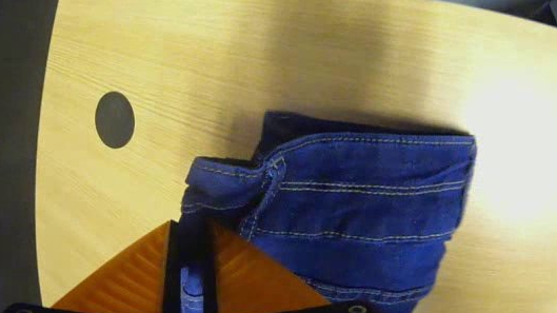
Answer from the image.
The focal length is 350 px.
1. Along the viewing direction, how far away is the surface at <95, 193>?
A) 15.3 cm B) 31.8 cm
B
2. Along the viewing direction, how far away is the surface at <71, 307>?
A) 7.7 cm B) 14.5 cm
A
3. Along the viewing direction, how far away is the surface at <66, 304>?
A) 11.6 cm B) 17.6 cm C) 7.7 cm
C
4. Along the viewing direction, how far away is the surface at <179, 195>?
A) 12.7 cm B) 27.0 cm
B
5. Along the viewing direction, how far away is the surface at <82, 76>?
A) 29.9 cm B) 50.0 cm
A
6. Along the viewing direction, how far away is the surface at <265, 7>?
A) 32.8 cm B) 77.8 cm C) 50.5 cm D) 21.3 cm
D
